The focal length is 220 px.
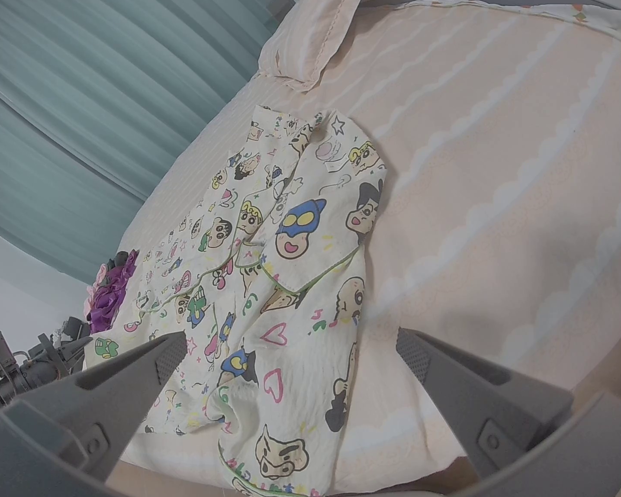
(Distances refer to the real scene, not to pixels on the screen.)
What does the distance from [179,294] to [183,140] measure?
1.48 metres

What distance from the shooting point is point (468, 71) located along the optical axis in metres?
0.18

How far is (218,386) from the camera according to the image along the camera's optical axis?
0.537 feet

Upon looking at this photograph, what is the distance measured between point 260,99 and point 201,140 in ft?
1.67

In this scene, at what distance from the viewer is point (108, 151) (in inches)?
45.41

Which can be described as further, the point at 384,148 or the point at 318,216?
the point at 384,148

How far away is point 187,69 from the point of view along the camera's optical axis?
102.4cm

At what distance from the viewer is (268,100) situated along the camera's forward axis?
0.53 meters

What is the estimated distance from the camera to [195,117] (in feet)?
4.11

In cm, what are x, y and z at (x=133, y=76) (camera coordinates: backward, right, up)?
(-90.8, -112.5, 108.6)

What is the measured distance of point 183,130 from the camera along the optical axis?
128.0 centimetres

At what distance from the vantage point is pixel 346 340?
14.7cm

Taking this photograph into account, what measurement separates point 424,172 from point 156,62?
1692 millimetres

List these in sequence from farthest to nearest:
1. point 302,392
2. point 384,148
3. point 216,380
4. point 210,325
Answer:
point 210,325 > point 384,148 > point 216,380 > point 302,392

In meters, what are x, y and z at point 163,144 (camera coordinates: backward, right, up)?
(-1.293, -1.049, 0.733)

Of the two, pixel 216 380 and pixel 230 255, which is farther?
pixel 230 255

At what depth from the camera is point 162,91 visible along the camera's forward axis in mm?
1057

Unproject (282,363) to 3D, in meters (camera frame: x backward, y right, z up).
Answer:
(-0.153, -0.019, -0.083)

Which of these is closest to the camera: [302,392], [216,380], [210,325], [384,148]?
[302,392]

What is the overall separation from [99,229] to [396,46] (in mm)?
2401

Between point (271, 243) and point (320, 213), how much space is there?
4.9 cm

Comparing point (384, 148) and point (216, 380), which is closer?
point (216, 380)

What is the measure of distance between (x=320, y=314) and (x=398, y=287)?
0.196ft
